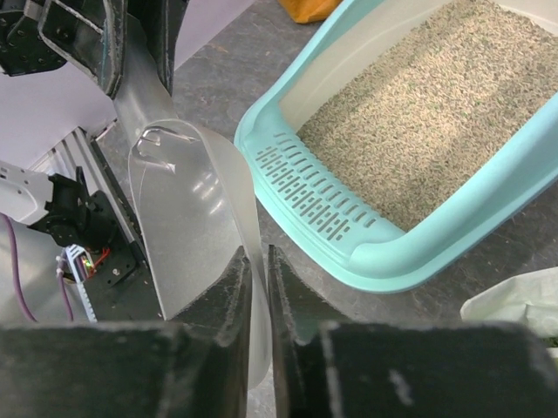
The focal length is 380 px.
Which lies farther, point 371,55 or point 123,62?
point 371,55

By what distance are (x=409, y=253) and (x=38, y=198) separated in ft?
1.541

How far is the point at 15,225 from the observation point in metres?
0.756

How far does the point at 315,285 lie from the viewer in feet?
1.632

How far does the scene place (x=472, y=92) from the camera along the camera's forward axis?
1.722 ft

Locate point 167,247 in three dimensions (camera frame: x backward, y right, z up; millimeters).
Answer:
(-180, -54, -19)

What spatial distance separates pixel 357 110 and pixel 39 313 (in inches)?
24.92

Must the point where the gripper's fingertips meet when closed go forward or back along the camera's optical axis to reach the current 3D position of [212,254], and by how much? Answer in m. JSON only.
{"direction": "forward", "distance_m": 0.021}

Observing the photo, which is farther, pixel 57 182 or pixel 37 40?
pixel 57 182

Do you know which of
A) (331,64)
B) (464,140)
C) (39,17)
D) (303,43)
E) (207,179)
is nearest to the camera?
(207,179)

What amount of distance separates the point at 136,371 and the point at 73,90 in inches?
35.00

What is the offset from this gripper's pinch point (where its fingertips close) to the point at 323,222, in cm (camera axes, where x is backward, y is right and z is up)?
(-26.2, 5.5, 0.3)

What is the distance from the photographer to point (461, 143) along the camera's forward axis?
1.648ft

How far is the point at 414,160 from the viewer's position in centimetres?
51.5

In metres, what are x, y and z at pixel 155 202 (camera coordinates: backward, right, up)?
(-0.182, -0.061, 0.003)

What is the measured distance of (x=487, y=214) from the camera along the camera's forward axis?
0.363 metres

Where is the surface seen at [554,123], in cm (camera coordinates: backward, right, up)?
(-33.1, 23.8, 7.4)

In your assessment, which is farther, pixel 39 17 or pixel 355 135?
pixel 355 135

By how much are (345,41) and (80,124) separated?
0.612 m

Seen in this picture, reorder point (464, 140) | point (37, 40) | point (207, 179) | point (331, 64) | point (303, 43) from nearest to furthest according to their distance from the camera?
point (207, 179) → point (37, 40) → point (464, 140) → point (331, 64) → point (303, 43)

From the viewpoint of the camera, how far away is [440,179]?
493mm

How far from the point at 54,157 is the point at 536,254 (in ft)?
2.892

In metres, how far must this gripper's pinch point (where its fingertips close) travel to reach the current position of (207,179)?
0.046

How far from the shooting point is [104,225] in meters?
0.619

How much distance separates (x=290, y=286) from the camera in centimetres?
10.1

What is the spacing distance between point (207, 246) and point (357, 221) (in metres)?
0.260

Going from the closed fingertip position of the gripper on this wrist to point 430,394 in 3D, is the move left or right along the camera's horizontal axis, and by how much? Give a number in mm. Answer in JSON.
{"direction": "right", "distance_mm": 20}
